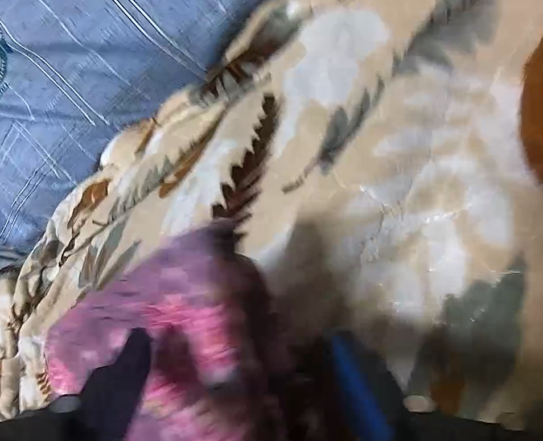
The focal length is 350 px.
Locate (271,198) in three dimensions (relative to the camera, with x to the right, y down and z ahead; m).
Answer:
(0.000, -0.013, 0.201)

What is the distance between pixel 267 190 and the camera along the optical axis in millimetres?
205

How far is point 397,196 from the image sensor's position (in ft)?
0.442

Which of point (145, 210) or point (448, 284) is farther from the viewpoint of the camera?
point (145, 210)

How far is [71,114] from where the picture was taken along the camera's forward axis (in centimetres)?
39.4

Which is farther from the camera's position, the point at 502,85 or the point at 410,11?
the point at 410,11

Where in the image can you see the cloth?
[186,366]

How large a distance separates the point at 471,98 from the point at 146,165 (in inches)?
12.18

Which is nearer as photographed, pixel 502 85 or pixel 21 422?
pixel 21 422

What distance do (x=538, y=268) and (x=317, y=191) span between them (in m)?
0.109

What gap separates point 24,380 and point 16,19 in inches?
19.70

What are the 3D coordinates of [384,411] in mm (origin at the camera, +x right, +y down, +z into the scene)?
(27, 43, 69)

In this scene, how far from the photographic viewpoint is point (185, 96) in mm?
314

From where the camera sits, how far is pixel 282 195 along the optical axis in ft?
0.639

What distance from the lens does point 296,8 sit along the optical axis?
0.250m

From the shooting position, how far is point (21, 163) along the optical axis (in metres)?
0.462

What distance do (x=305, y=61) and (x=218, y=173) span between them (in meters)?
0.103

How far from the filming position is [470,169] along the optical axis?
0.113 metres
